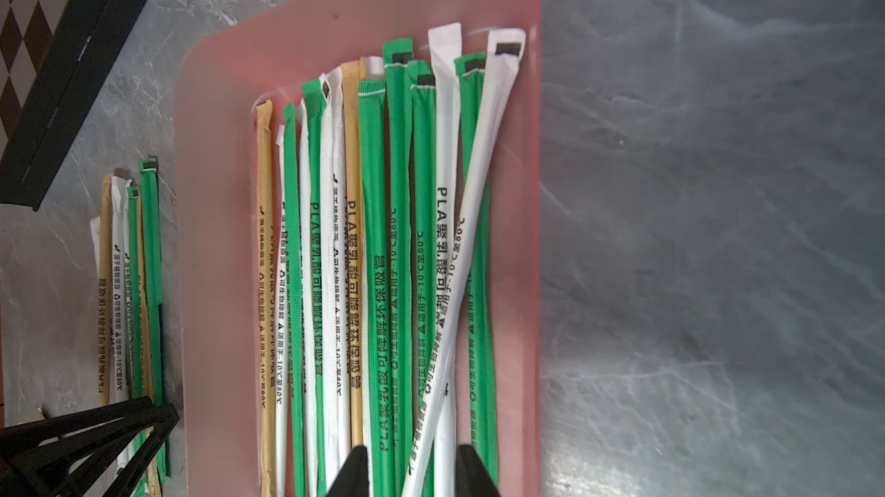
How far ahead along the tool axis is the green straw located at (370,86) from the TCP?
[1] 8.8 inches [2] 4.8 inches
[2]
Find the left/right offset of the tan paper-wrapped straw located at (264,109) relative to the tips of the gripper.
[1] left by 3.6 inches [2] right by 3.6 inches
[1]
Work out how much the end effector should move sideways and vertically to point at the green straw located at (370,86).
[1] left by 0.9 inches, down by 3.6 inches [2] left by 0.9 inches, up by 3.6 inches [3] right by 0.9 inches, up by 3.6 inches [4] right by 0.9 inches, down by 3.6 inches
[2]
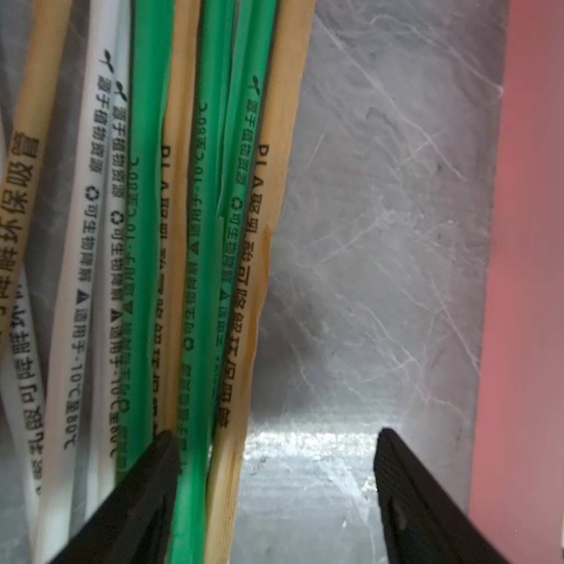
How far ahead along the tool axis is the outermost green straw located at (230,208) from the TCP?
[1] 1.8 inches [2] 1.1 inches
[1]
Find the left/right offset of the outermost green straw located at (230,208) relative to the tips of the gripper.
left by 0.7 inches
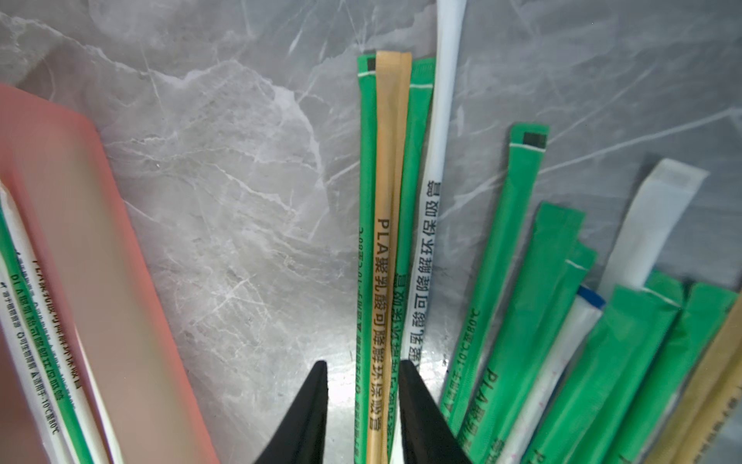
How far ahead along the tool axis is the green straw located at (526,134) from the TCP?
[1] 2.6 inches [2] 4.0 inches [3] 1.7 inches
[3]
Find the left/right offset of the green straw located at (526,134) relative to the tips of the gripper.
[1] left by 2.5 inches [2] right by 2.5 inches
[2]
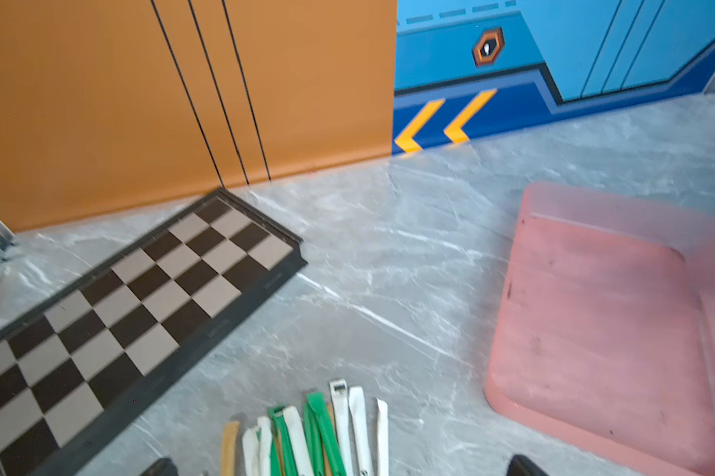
How far ahead along the tool axis is the shallow pink plastic storage box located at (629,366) from the TCP?
[1] 12.5 inches [2] 6.9 inches
[2]
Find the left/right offset of the shallow pink plastic storage box relative to the tips of the gripper.
[1] right by 10.0 inches [2] left by 10.0 inches
[1]
